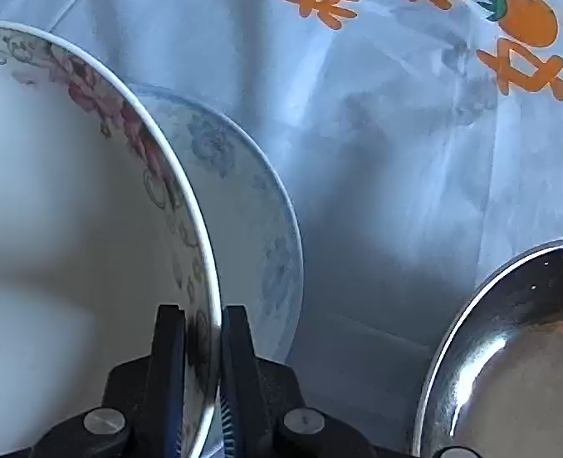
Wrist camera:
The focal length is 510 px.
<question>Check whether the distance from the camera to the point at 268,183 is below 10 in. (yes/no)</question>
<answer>yes</answer>
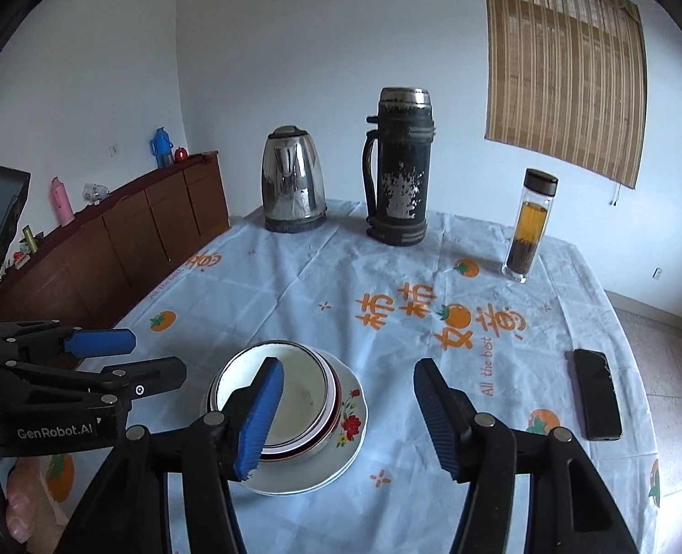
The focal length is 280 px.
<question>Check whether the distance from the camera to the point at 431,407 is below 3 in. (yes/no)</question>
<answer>no</answer>
